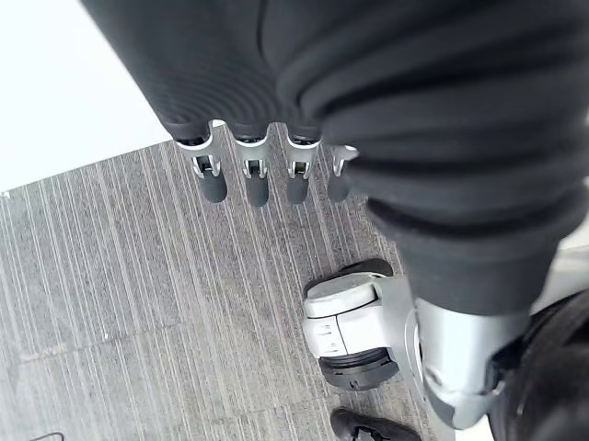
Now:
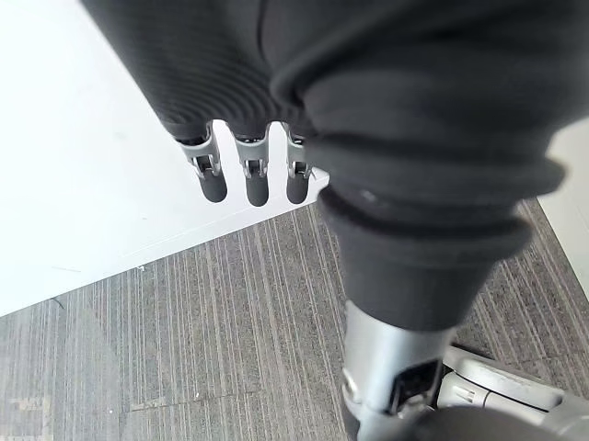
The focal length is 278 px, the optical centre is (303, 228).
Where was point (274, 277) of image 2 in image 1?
[189, 206]
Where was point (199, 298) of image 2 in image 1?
[94, 231]
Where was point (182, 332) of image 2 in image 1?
[77, 271]
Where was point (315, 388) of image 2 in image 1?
[236, 314]
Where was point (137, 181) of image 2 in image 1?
out of view
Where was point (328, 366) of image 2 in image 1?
[249, 293]
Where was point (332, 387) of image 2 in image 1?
[253, 311]
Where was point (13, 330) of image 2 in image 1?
out of view
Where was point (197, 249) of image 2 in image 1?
[84, 171]
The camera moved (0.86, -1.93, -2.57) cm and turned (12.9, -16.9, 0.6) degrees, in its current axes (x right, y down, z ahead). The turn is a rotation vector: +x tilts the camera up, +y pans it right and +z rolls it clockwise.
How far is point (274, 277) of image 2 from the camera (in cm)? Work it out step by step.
Same point in image 1: (189, 206)
Lens distortion: small
Corrected for the turn = (189, 206) rotated by (-12.9, 16.9, -0.6) degrees = (277, 269)
Shift in y = 269 - 277 = -8 px, too small to triangulate
Depth ~ 65.4 cm
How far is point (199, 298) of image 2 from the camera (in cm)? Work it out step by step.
Same point in image 1: (94, 231)
Lens distortion: small
Corrected for the turn = (94, 231) rotated by (-12.9, 16.9, -0.6) degrees = (199, 291)
Shift in y = 291 - 298 = -7 px, too small to triangulate
Depth ~ 71.3 cm
